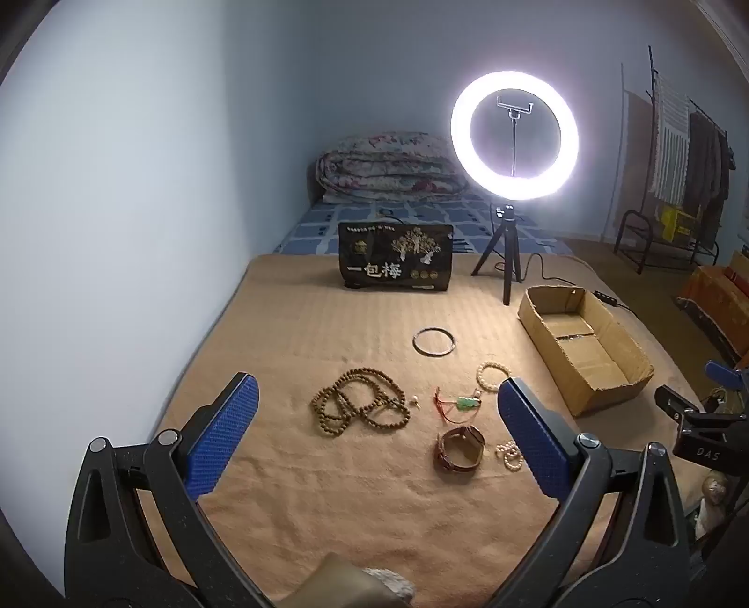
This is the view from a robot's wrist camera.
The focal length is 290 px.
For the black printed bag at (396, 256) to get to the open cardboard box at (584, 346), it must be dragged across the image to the right.
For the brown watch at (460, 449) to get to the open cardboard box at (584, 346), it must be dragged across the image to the right.
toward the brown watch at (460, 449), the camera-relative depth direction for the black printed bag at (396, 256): closer
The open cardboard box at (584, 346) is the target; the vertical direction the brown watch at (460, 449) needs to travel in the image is up.
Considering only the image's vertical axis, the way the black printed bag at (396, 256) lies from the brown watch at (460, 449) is up.
